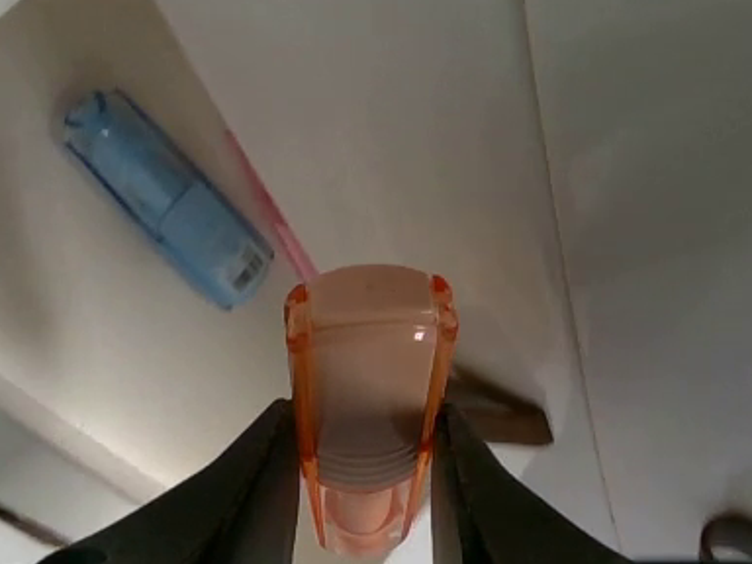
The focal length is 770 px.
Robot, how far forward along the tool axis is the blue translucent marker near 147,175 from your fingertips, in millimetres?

82mm

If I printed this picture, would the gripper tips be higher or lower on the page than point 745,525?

higher

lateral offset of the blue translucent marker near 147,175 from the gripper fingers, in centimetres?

6.2cm to the left

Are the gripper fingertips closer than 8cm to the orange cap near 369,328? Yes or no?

yes

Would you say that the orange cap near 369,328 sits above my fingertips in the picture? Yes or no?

yes

